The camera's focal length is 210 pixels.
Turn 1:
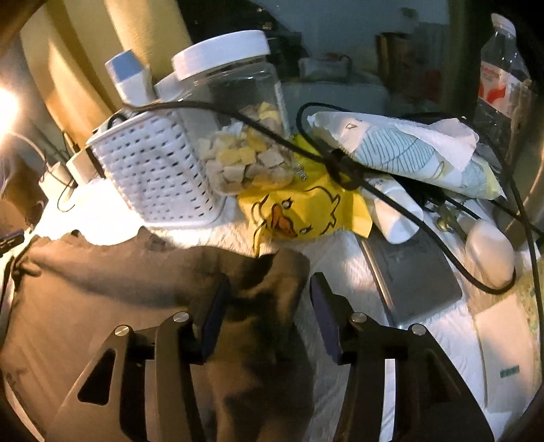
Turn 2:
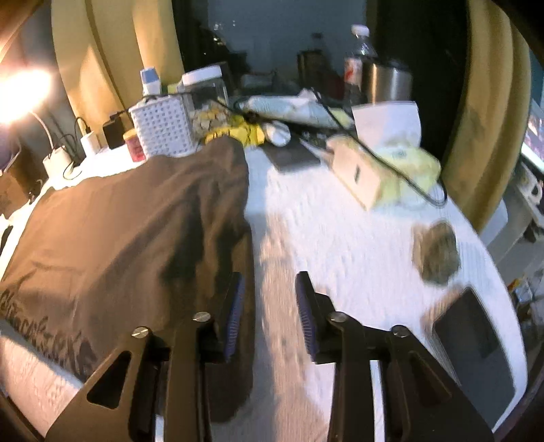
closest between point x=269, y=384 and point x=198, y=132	Point x=269, y=384
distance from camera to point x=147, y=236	19.0 cm
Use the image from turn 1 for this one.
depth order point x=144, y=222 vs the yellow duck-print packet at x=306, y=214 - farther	Point x=144, y=222
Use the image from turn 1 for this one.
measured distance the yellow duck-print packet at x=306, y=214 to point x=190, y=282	9.3 cm
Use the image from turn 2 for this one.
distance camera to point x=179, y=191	23.2 cm
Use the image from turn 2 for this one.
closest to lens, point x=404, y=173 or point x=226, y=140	Point x=404, y=173
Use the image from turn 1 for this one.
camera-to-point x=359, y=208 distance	12.8 cm
